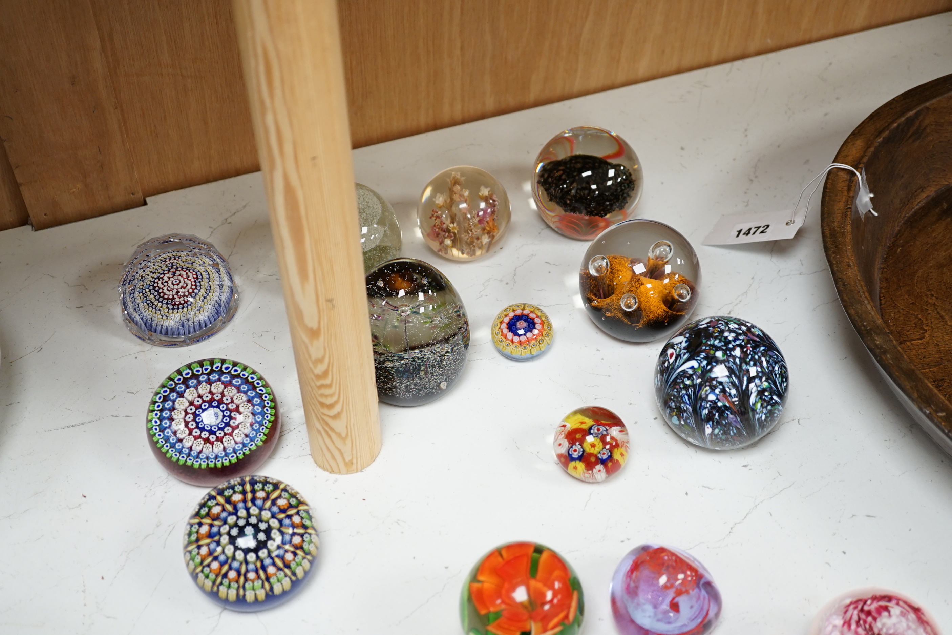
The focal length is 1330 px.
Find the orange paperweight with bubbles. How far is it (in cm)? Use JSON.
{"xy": [640, 280], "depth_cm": 74.4}
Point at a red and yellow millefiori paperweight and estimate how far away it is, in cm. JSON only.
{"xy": [591, 444], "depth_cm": 70.0}
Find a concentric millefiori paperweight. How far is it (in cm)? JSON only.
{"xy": [250, 544], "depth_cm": 64.0}
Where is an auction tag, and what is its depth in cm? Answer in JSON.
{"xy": [755, 227], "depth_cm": 82.5}
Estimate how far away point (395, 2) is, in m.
0.84
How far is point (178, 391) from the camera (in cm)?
69.0
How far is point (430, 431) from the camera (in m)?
0.74
